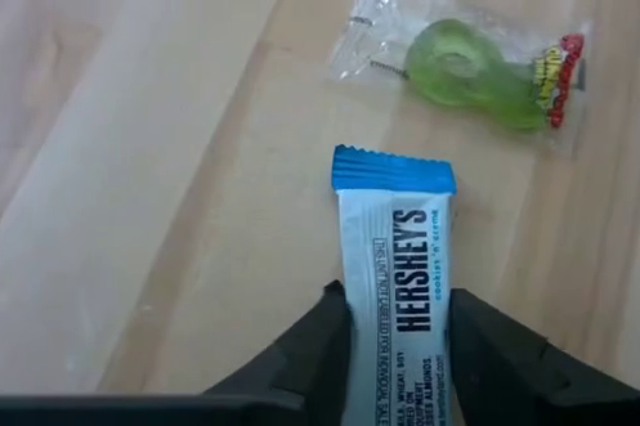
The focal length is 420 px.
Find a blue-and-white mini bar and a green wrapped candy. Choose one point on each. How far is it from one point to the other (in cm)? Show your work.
Blue-and-white mini bar: at (392, 245), depth ~ 9.3 cm
Green wrapped candy: at (483, 71), depth ~ 11.1 cm
Gap in the image plane ~ 5.3 cm
Depth gap = 11.1 - 9.3 = 1.8 cm
Total distance = sqrt(gap in the image plane**2 + depth gap**2) = sqrt(5.3**2 + 1.8**2) = 5.6 cm
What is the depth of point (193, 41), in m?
0.112
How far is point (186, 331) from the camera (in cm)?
9.9
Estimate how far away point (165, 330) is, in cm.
9.9
